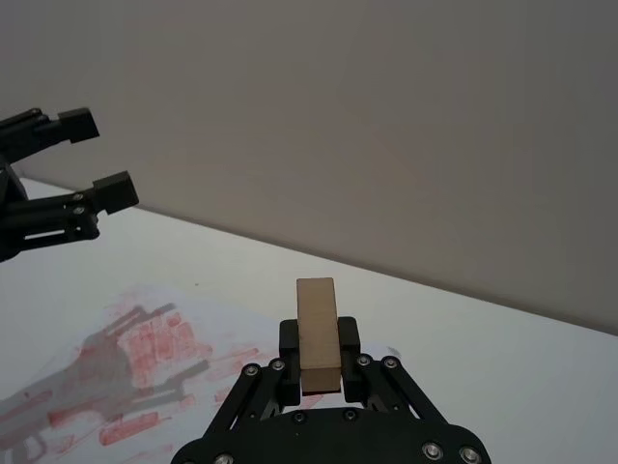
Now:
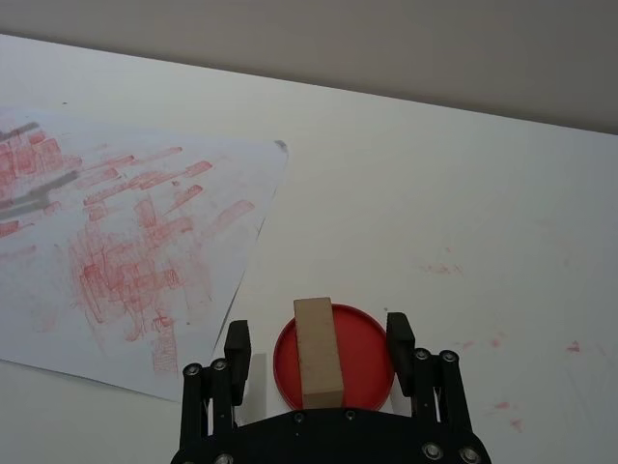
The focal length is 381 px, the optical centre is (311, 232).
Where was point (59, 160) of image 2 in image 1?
[193, 347]
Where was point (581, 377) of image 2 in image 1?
out of view
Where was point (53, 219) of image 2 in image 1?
[188, 415]
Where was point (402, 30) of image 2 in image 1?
[506, 250]
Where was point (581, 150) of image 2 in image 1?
out of view
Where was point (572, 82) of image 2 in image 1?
out of view
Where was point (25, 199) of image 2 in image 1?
[164, 388]
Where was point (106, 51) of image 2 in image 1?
[231, 233]
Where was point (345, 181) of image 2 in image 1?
[459, 398]
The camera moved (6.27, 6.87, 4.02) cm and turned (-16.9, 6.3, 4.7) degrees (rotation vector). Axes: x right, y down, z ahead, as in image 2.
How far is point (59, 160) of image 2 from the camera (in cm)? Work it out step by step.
Match in image 1: (193, 347)
Lens distortion: small
Without the rotation = (193, 347) rotated by (16.9, -6.3, -4.7) degrees = (157, 244)
Parallax in x = 157 - 59 = 98 px
Pixels from centre = 157 - 311 = -154 px
Depth = (focal length * move right - pixels from centre * move ahead) / parallax = (381 * 6.27 - (-154) * 4.02) / 98 = (2388.87 - (-619.08)) / 98 = 3007.95 / 98 = 30.7 cm
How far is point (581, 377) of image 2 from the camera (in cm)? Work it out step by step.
Match in image 1: out of view, so can't triangulate
Depth ~ 20.6 cm
